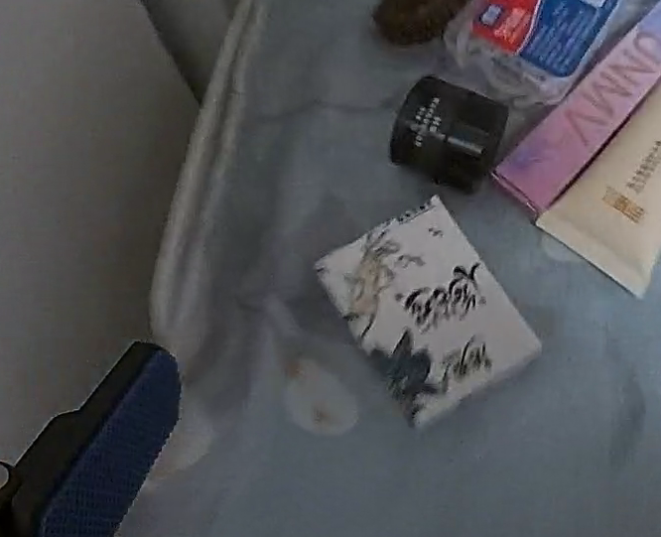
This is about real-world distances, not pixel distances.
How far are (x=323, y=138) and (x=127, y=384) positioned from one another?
165 millimetres

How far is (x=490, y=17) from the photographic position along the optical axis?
9.42 inches

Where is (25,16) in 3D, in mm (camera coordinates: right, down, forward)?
(-115, -87, 190)

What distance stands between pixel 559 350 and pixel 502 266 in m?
0.037

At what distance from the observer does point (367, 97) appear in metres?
0.244

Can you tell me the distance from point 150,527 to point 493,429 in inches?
5.02

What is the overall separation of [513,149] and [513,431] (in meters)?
0.105

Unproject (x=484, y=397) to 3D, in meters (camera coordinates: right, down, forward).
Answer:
(0.052, 0.045, 0.202)

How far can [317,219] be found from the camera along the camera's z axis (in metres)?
0.231

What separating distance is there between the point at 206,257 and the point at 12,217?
0.078 metres

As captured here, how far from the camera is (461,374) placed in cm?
19.8

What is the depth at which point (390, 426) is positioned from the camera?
0.667ft

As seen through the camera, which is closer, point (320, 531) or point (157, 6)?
point (320, 531)

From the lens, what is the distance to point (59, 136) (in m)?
0.223

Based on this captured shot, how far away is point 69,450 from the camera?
7.9 centimetres

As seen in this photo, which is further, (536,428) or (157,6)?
(157,6)

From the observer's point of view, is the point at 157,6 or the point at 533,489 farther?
the point at 157,6

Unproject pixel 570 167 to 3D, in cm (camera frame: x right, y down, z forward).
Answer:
(8.7, -3.6, 20.9)

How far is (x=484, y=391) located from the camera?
202 millimetres

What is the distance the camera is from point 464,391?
0.651ft

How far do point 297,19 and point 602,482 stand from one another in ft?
0.741
